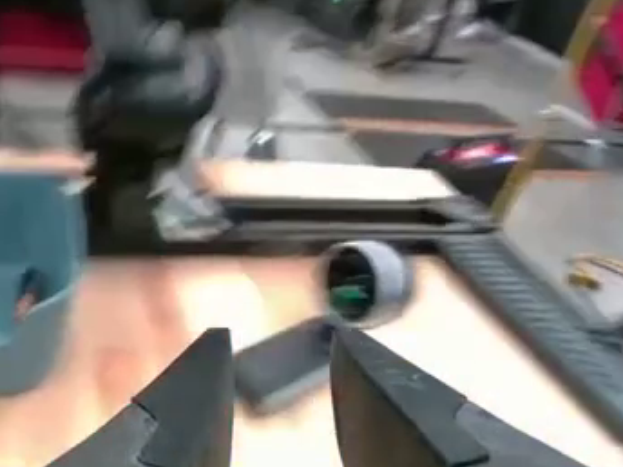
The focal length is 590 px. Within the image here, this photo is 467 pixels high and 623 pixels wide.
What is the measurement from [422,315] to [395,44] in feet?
16.012

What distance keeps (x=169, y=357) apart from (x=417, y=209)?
33.9 cm

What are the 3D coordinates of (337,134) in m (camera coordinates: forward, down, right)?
(3.275, -0.535, 0.131)

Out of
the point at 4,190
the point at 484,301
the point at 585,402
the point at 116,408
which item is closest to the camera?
the point at 116,408

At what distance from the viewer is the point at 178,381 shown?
0.079 metres

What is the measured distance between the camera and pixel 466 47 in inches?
212.83

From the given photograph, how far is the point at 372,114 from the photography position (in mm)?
3696

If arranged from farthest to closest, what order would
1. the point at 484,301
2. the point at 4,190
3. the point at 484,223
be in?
the point at 484,223 > the point at 484,301 > the point at 4,190

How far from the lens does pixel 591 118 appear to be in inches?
158.15

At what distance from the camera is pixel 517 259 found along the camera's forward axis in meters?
0.587

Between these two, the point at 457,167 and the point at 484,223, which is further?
the point at 457,167

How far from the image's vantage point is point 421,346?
0.468 m

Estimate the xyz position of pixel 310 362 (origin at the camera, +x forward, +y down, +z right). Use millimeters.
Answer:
(388, 86, -2)

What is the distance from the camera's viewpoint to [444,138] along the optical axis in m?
3.671

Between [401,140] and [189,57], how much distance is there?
3.127 metres

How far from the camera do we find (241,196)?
0.557 metres

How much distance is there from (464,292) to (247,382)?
26.5 centimetres

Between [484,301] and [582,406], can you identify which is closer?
[582,406]

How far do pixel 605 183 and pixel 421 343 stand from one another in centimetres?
364.3

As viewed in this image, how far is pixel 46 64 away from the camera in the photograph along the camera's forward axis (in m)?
2.093

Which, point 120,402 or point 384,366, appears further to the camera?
point 120,402

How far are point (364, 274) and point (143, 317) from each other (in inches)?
6.16

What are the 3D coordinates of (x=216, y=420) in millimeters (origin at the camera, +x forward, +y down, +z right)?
(76, 25, -13)
